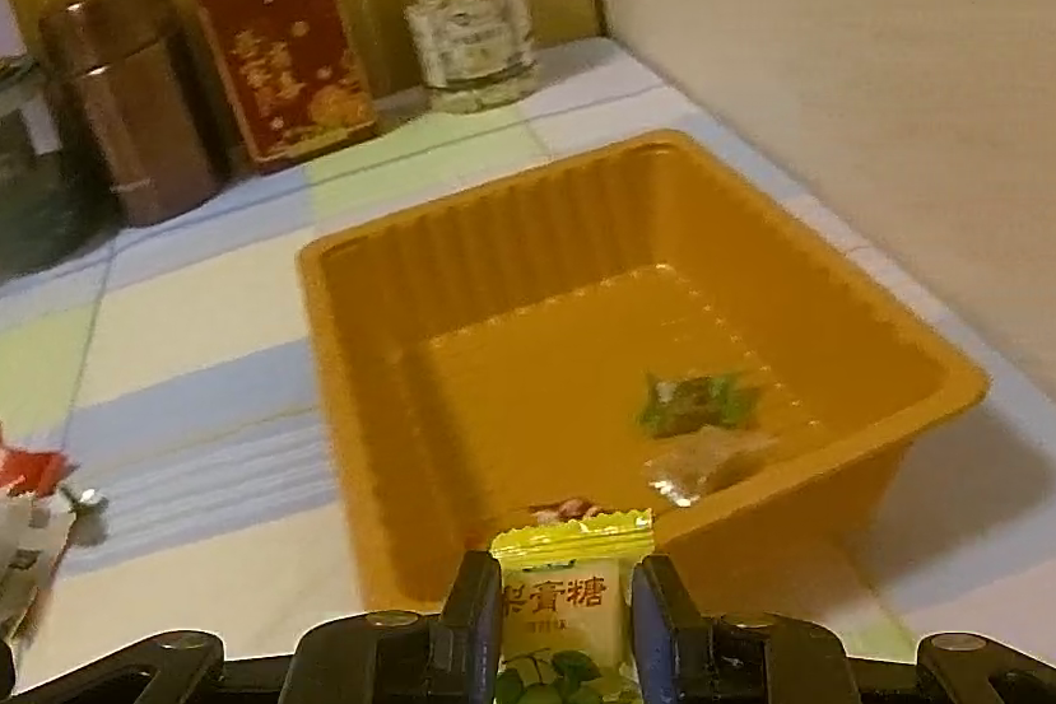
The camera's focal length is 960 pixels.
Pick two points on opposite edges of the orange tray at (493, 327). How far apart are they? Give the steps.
Real size ≈ 21.4 cm
Edge pixels: (337, 462), (891, 297)
Size in pixels = sqrt((891 - 337)^2 + (462 - 297)^2) = 578 px
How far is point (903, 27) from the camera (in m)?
0.403
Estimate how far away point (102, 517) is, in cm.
43.6
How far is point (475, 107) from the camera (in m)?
0.750
